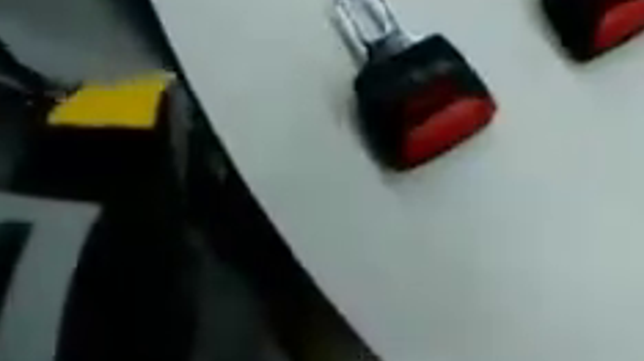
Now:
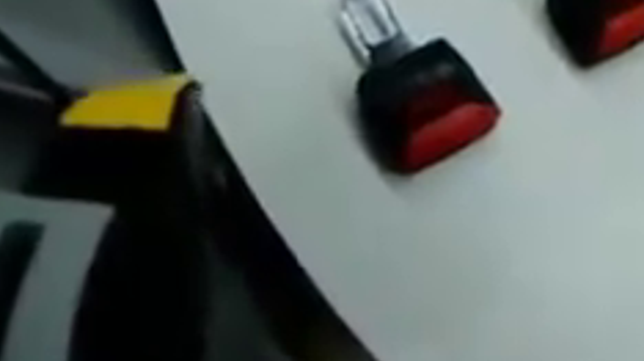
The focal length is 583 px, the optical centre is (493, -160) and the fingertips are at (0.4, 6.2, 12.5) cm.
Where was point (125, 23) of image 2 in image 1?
[118, 19]
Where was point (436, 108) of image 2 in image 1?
[433, 104]
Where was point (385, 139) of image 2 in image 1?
[383, 135]
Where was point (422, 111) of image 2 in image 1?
[419, 107]
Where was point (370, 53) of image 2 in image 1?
[367, 50]
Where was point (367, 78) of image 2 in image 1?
[364, 75]
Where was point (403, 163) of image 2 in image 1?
[400, 160]
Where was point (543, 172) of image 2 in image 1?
[542, 166]
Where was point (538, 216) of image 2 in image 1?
[540, 213]
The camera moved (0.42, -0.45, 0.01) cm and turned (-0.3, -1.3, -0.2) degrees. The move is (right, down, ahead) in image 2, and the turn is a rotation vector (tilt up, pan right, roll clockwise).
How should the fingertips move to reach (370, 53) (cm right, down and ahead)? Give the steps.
Same point in image 1: (367, 50)
Lens distortion: significant, but it mostly cancels in the depth
Corrected for the turn = (367, 50) rotated by (0.3, 1.3, 0.2) degrees = (380, 45)
Shift in x = 380 - 370 = 10 px
Pixels from centre = 380 - 493 = -113 px
Depth = (focal length × move right - pixels from centre × move ahead) / shift = (583 × 0.42 - (-113) × 0.01) / 10 = (244.86 - (-1.13)) / 10 = 245.99 / 10 = 24.6 cm
Right of the camera ≈ -5.6 cm
Down from the camera ≈ 9.6 cm
From the fingertips = (right, down, depth) - fingertips = (-5.6, 9.6, 24.6) - (0.4, 6.2, 12.5) = (-6.0, 3.4, 12.1) cm
Between the fingers? no
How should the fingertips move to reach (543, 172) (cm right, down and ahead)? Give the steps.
Same point in image 1: (542, 166)
Lens distortion: significant, but it mostly cancels in the depth
Corrected for the turn = (542, 166) rotated by (0.3, 1.3, 0.2) degrees = (554, 163)
Shift in x = 554 - 543 = 11 px
Pixels from centre = 554 - 493 = 61 px
Depth = (focal length × move right - pixels from centre × move ahead) / shift = (583 × 0.42 - 61 × 0.01) / 11 = (244.86 - 0.61) / 11 = 244.25 / 11 = 22.2 cm
Right of the camera ≈ 2.1 cm
Down from the camera ≈ 14.3 cm
From the fingertips = (right, down, depth) - fingertips = (2.1, 14.3, 22.2) - (0.4, 6.2, 12.5) = (1.7, 8.1, 9.7) cm
Between the fingers? no
